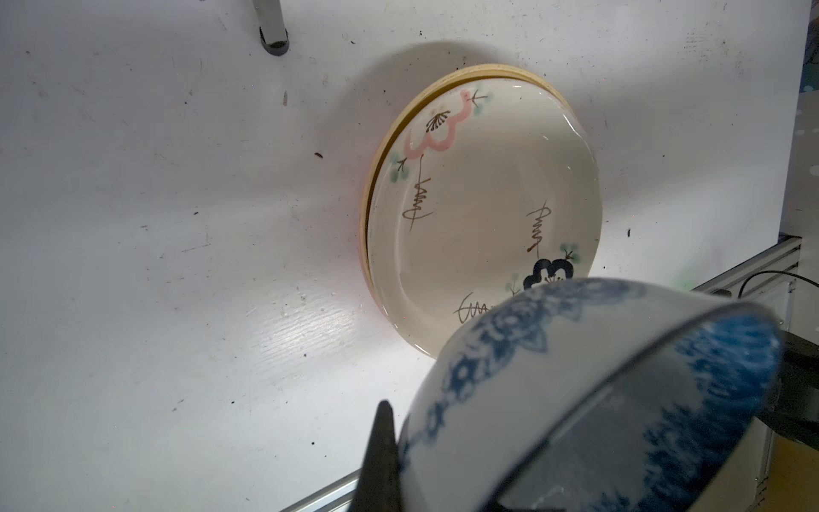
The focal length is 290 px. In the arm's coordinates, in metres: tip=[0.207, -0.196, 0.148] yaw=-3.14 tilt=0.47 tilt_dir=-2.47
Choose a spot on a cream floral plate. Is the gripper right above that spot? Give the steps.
Cream floral plate: at (478, 212)
Where the gripper would land: (336, 288)
Error right in the image ≈ 0.105 m
Error up in the image ≈ 0.054 m
Image right, in the arm's axes = (cos(yaw), sin(yaw)) = (cos(-3.14), sin(-3.14)) = (-1.000, -0.002)
Image up, in the arm's axes = (-sin(yaw), cos(yaw)) = (0.002, -1.000)
Move = error right * image right + error up * image up = 0.105 * (-1.000, -0.002) + 0.054 * (0.002, -1.000) = (-0.105, -0.054) m
Target = tip + move = (0.207, -0.196) + (-0.105, -0.054) = (0.102, -0.250) m
Length of the move = sqrt((-0.105)^2 + (-0.054)^2) = 0.118 m
Lined up (within 0.02 m)? 0.118 >= 0.02, so no
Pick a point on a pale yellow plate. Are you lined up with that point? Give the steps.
Pale yellow plate: at (487, 71)
Where the gripper would land: (336, 288)
Error right in the image ≈ 0.094 m
Error up in the image ≈ 0.141 m
Image right, in the arm's axes = (cos(yaw), sin(yaw)) = (cos(-3.14), sin(-3.14)) = (-1.000, -0.002)
Image up, in the arm's axes = (-sin(yaw), cos(yaw)) = (0.002, -1.000)
Move = error right * image right + error up * image up = 0.094 * (-1.000, -0.002) + 0.141 * (0.002, -1.000) = (-0.094, -0.141) m
Target = tip + move = (0.207, -0.196) + (-0.094, -0.141) = (0.113, -0.337) m
Length of the move = sqrt((-0.094)^2 + (-0.141)^2) = 0.169 m
Lined up (within 0.02 m)? 0.169 >= 0.02, so no
